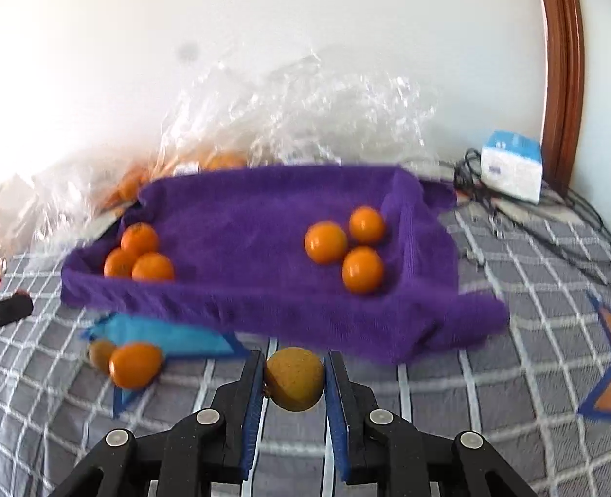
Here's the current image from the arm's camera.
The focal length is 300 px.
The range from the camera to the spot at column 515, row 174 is 30.9cm.
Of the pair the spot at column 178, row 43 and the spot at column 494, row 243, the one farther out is the spot at column 178, row 43.
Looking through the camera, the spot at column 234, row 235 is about 29.8cm away.
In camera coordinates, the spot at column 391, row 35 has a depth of 36.5cm.
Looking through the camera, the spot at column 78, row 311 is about 24.1cm away.
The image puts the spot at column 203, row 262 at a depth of 27.0cm.
